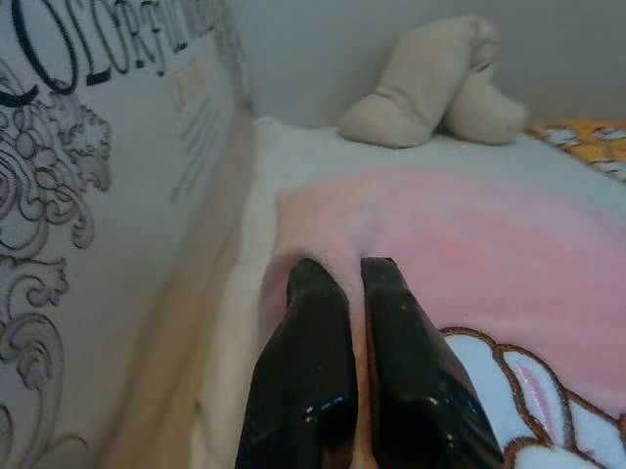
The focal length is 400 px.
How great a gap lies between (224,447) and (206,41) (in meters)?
0.624

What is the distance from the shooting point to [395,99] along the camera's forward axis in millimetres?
976

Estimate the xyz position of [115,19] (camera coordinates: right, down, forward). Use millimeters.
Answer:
(-155, -170, 310)

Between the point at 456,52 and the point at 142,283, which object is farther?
the point at 456,52

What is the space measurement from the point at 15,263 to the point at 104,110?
135 millimetres

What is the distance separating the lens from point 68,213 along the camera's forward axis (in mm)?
210

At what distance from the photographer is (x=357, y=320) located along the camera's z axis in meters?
0.078

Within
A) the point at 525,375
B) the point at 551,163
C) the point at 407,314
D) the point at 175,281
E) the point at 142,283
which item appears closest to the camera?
the point at 407,314

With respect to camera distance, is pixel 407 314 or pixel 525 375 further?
pixel 525 375

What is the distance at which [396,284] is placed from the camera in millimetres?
81

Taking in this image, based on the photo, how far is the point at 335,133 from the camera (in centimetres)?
104.9

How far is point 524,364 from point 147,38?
1.332ft

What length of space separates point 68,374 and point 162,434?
12.3 cm

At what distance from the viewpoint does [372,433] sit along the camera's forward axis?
0.068m

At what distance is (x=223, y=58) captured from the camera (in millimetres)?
807

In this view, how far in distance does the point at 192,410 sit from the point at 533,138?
1.139 meters

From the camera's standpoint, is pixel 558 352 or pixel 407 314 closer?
pixel 407 314

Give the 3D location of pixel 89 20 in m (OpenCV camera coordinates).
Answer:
(-0.151, -0.146, 0.267)

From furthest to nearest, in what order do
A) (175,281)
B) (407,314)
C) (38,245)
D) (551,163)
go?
(551,163), (175,281), (38,245), (407,314)

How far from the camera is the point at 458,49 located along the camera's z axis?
0.955 metres

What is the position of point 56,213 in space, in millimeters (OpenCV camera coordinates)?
(-129, -12, 199)

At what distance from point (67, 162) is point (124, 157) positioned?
0.070m

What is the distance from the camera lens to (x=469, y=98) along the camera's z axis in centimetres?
100.0
